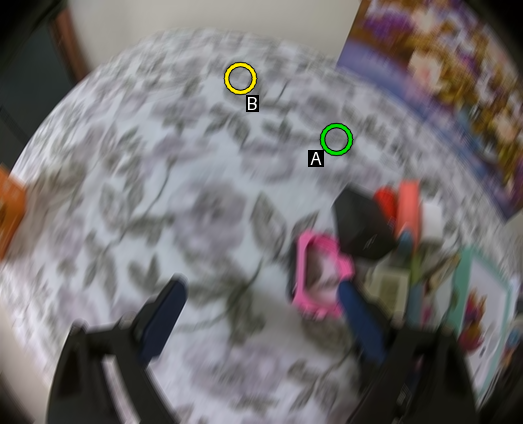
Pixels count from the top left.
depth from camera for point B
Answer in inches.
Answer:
8.7
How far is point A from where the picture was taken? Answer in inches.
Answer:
7.8
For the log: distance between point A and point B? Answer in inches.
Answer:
6.2
